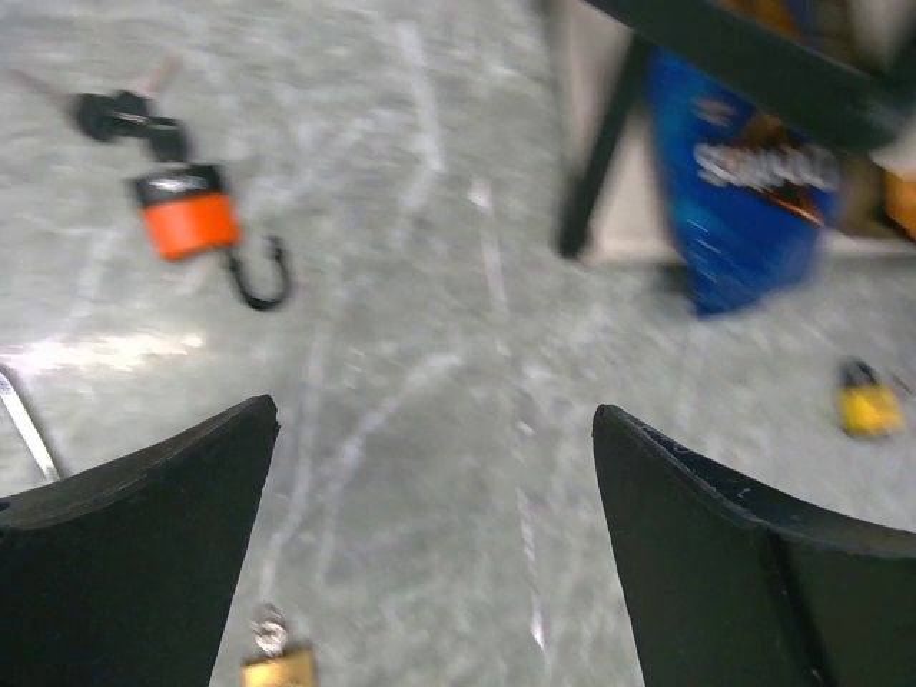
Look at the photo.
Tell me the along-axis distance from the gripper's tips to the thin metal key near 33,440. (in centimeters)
5.6 cm in the pointing direction.
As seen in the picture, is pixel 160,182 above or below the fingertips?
In the picture, pixel 160,182 is above the fingertips.
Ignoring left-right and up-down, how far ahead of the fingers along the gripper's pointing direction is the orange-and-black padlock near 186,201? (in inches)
Still 6.2 in.
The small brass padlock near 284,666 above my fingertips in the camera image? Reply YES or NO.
NO.
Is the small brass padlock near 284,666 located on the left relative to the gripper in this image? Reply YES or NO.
YES
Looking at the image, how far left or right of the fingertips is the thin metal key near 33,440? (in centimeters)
My estimate is 20.5 cm left.
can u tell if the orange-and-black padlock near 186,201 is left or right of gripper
Left, judging by the image.
